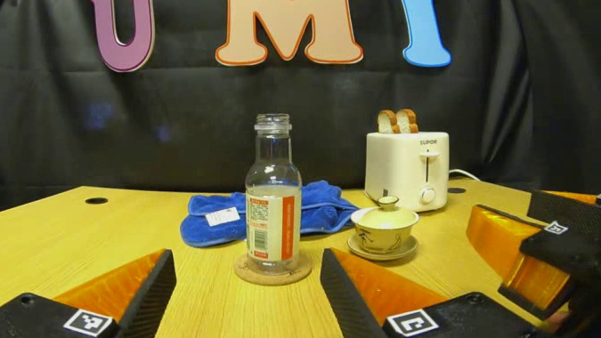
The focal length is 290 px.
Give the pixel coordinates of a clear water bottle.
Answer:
(273, 197)

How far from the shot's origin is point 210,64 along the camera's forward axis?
59.7 centimetres

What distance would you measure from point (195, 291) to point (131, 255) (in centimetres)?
13.5

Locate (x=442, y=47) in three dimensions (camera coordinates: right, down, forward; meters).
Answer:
(0.412, -0.356, 0.656)

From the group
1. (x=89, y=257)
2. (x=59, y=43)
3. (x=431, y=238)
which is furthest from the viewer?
(x=59, y=43)

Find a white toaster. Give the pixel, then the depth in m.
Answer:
(407, 170), 0.498 m

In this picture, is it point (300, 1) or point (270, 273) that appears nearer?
point (270, 273)

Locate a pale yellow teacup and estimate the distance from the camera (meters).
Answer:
[384,229], 0.332 meters

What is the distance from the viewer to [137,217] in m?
0.489

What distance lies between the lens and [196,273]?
12.50 inches

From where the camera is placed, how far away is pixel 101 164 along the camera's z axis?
63.7cm

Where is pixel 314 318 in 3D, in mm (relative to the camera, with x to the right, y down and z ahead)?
(21, 166, 242)

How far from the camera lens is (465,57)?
66.7cm

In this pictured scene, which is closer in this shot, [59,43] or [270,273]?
[270,273]

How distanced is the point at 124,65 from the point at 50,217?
44.8cm

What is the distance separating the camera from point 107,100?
0.588m

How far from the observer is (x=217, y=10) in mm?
561

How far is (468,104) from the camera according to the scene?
2.294ft

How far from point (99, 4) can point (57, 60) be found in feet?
0.713

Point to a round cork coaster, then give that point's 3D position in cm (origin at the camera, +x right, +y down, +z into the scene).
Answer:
(273, 272), at (-2.7, 14.3, 32.3)

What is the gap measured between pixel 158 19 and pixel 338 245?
0.687m
